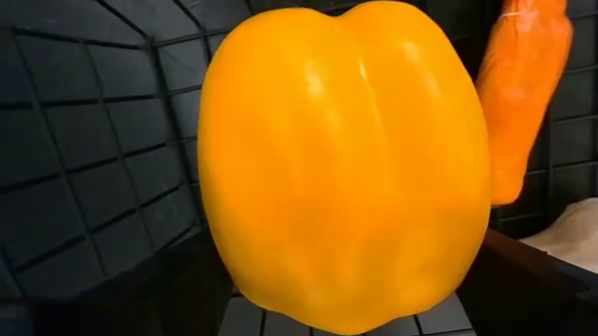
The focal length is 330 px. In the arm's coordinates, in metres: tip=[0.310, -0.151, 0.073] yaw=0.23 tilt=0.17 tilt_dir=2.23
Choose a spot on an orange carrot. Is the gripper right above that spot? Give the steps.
Orange carrot: at (524, 81)
Going straight down, the gripper lands at: (349, 233)
Gap right in the image ~ 0.071 m
Gap up in the image ~ 0.052 m
Image right, in the arm's axes = (cos(yaw), sin(yaw)) = (cos(0.23), sin(0.23)) = (0.974, 0.228)
Image up, in the arm's axes = (-sin(yaw), cos(yaw)) = (-0.228, 0.974)
Move = gap right * image right + gap up * image up = 0.071 * (0.974, 0.228) + 0.052 * (-0.228, 0.974) = (0.057, 0.067) m
Target = tip + move = (0.310, -0.151) + (0.057, 0.067) = (0.367, -0.084) m
Distance to move = sqrt(0.057**2 + 0.067**2) = 0.088 m
Lined up (within 0.02 m)? 0.088 >= 0.02, so no
